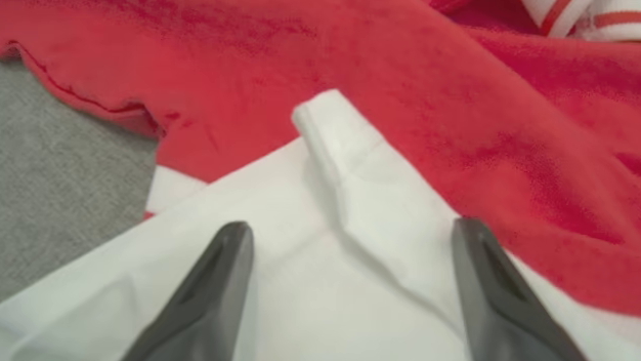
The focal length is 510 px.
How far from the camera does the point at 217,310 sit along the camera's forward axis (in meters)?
0.084

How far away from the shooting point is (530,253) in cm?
10.4

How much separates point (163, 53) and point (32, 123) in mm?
47

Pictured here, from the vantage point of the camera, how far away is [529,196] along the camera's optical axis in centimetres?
11.3

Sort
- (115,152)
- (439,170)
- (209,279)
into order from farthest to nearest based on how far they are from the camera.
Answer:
(115,152)
(439,170)
(209,279)

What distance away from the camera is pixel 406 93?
130 mm

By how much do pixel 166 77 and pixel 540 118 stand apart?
0.106 meters

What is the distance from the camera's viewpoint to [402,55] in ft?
0.435

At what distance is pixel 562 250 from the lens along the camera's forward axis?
0.335 ft

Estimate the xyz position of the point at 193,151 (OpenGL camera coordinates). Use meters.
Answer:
(-0.033, 0.008, -0.133)

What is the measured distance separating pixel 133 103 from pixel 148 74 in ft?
0.044

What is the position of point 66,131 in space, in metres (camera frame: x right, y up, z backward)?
(-0.078, 0.015, -0.156)

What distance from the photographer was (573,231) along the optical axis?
10.6 centimetres

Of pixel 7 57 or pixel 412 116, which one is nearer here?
pixel 412 116

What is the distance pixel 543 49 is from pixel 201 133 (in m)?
0.095

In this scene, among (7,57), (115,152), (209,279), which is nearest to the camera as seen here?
(209,279)

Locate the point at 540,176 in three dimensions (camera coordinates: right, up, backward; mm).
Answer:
(49, 1, -113)

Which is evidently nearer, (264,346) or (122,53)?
(264,346)

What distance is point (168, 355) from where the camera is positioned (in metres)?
0.075

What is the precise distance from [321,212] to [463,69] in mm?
50

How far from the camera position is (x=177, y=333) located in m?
0.078

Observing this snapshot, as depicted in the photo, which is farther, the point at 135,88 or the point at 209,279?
the point at 135,88

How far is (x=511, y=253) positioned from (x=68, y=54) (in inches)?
5.85
